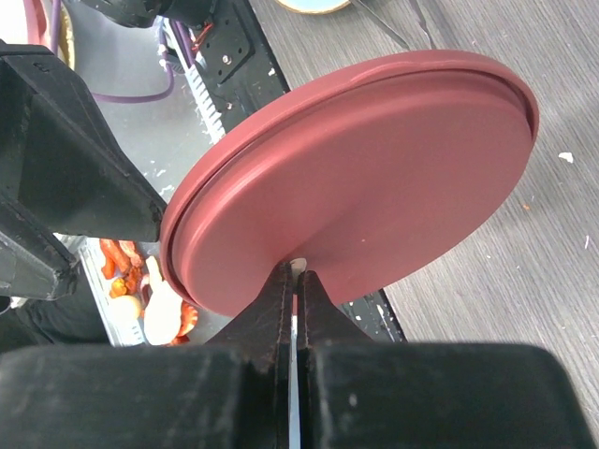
Q1. Between the point at (x=168, y=372) and the point at (x=275, y=251), how much farther out is the latter? Use centimeters. Just the number.
A1. 9.8

Q2. how about the point at (x=42, y=340), is it farther than 200 centimeters from the camera
A2. no

Q3. the point at (x=462, y=64) further than 20 centimeters from cam
A3. no

Q4. Estimate the camera's range to the point at (x=136, y=307). Use centimeters. Just the number.
A4. 64.9

Q5. How far into the scene is the point at (x=322, y=276), counting from the camera? Use centimeters. Just the number.
A5. 15.1

Q6. How far is the point at (x=42, y=118) from where the picture was taken? Use centimeters. Just the number.
A6. 13.1

Q7. Checking: how far is the point at (x=275, y=251) from the point at (x=322, y=276)? Use centimeters. Just the number.
A7. 2.8

Q8. Estimate, in the real 3D scene, the distance from the point at (x=462, y=64) to the point at (x=136, y=307). Use centimeters. Just the number.
A8. 64.7

